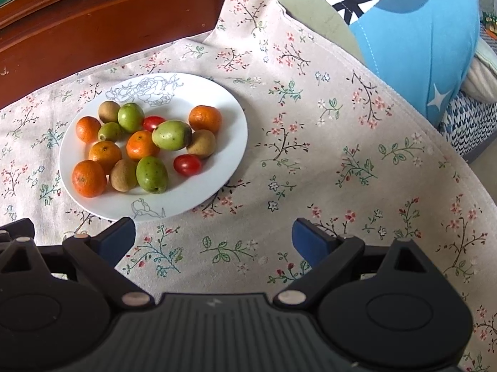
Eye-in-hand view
If each had a box made to fit it snugly and you swapped their boxes, which would rattle around loosely, the red tomato at x=186, y=164 or the white plate at x=168, y=95?
the red tomato
If someone wrote a plus sign in front of their answer for the length of the red tomato at x=186, y=164 minus the length of the white plate at x=168, y=95, did they err?
yes
Were the photo reflected across its vertical midline, where would the white plate at x=168, y=95 end up, left or right?
right
Measured horizontally, which side edge of the photo is a shorter distance from the white plate at x=168, y=95: left or right?
left
